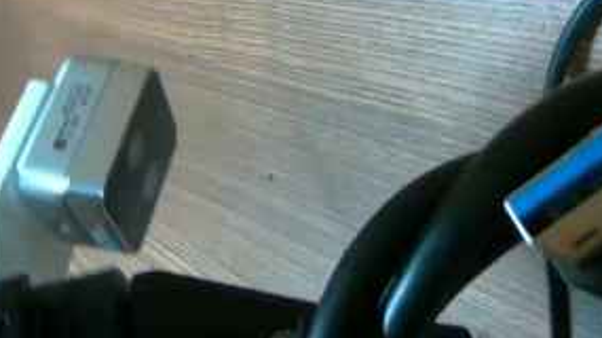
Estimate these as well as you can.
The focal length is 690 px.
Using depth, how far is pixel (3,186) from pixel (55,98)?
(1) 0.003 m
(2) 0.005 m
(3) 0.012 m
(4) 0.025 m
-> (4)
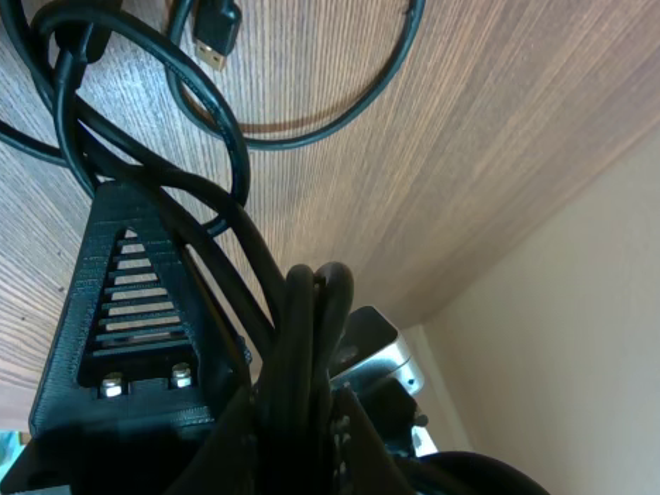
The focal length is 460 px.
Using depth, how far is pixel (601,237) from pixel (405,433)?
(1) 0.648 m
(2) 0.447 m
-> (2)
